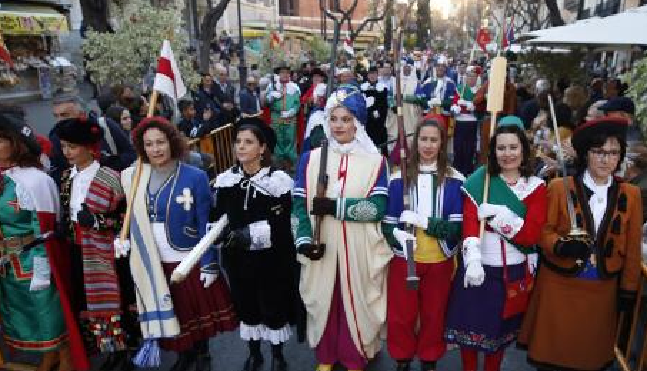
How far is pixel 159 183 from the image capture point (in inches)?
127

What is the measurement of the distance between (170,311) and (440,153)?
7.21ft

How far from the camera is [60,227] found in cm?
343

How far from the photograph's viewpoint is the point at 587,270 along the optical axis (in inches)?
107

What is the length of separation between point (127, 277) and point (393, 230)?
2.05 meters

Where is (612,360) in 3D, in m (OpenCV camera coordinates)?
(1.89, 1.15, 2.87)

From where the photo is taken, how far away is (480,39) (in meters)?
6.97

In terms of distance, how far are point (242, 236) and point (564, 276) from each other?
2087 mm

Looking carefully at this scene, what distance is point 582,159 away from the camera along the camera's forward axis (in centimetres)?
279

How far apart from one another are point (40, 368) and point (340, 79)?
6035 millimetres

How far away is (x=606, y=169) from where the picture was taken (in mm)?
2647

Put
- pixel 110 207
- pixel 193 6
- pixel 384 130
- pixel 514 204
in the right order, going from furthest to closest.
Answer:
1. pixel 193 6
2. pixel 384 130
3. pixel 110 207
4. pixel 514 204

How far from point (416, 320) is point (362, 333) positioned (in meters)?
0.41

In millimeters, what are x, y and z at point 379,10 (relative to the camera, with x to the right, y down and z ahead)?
(5189, -16180, 41267)

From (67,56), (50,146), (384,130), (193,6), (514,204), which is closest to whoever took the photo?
(514,204)

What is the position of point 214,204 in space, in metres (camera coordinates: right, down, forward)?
(-0.79, 0.14, 3.33)

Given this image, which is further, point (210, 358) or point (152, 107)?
point (210, 358)

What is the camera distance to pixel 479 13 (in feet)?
154

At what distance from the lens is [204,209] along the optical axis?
128 inches

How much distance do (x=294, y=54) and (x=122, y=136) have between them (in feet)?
77.9

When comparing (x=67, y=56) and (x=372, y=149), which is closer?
(x=372, y=149)

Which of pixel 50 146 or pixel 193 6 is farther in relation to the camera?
pixel 193 6

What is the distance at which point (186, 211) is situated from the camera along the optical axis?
3.21 meters
